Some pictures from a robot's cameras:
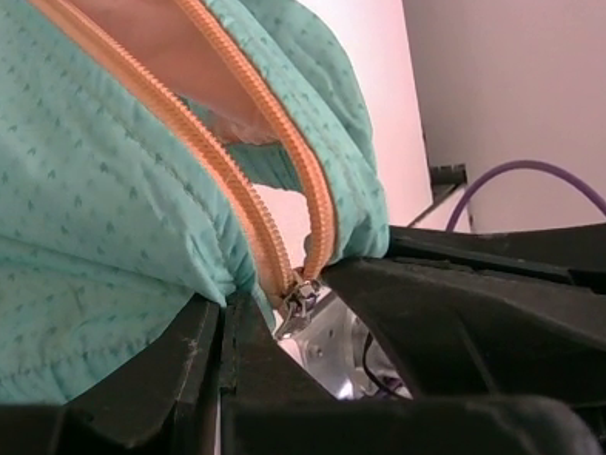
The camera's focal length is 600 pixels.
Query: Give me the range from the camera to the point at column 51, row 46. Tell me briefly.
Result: Roughly 0.161 m from the viewpoint.
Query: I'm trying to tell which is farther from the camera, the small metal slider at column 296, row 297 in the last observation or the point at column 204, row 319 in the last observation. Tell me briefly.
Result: It would be the small metal slider at column 296, row 297 in the last observation.
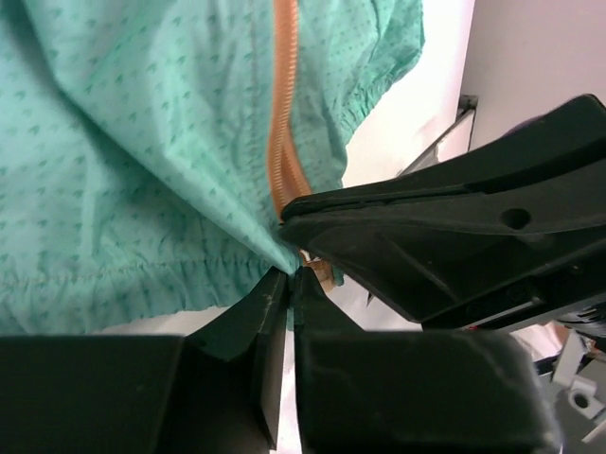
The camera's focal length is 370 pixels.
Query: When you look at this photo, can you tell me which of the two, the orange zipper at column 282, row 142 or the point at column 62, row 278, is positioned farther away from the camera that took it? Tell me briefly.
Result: the orange zipper at column 282, row 142
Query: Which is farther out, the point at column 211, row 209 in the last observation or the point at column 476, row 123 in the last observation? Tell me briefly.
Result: The more distant is the point at column 476, row 123 in the last observation.
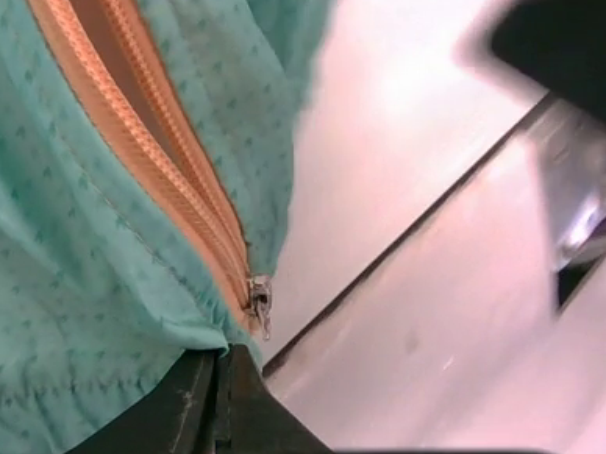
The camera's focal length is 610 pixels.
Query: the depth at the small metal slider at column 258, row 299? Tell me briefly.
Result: The depth is 0.163 m.
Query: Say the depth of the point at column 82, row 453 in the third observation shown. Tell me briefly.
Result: That's 0.076 m.
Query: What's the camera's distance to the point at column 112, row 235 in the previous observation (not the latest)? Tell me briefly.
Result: It's roughly 0.121 m from the lens.
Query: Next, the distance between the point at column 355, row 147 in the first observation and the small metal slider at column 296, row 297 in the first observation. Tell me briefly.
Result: The distance is about 0.041 m.
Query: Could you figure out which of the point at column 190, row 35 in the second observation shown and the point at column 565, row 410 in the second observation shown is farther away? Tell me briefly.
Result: The point at column 565, row 410 in the second observation shown.
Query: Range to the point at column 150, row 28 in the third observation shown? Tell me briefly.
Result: It's roughly 0.146 m from the lens.
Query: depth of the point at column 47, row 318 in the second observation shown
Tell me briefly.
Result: 0.107 m.
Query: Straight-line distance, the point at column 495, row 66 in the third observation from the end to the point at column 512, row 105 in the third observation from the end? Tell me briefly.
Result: Around 0.048 m, point to point.
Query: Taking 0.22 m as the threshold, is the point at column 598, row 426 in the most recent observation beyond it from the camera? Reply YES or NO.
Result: YES
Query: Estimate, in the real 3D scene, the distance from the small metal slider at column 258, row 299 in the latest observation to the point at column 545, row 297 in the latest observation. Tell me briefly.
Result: Close to 0.250 m.
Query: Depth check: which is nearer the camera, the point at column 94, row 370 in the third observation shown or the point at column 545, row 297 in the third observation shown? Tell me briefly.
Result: Should be the point at column 94, row 370 in the third observation shown.
